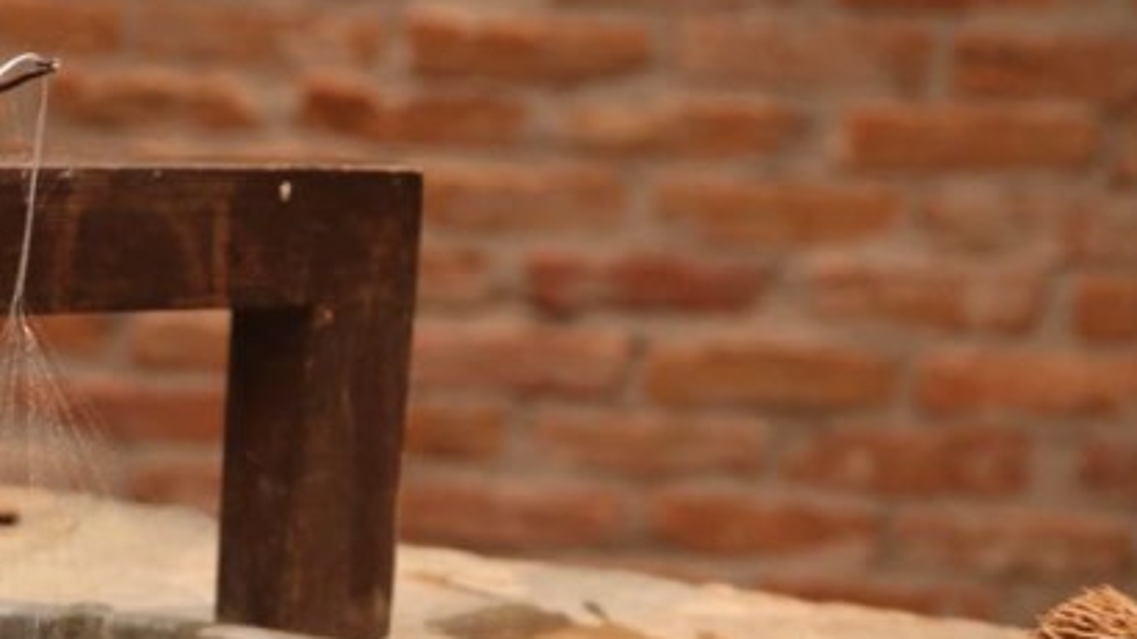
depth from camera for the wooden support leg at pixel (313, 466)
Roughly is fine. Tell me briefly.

The wooden support leg at pixel (313, 466) sits about 1.5 m away.

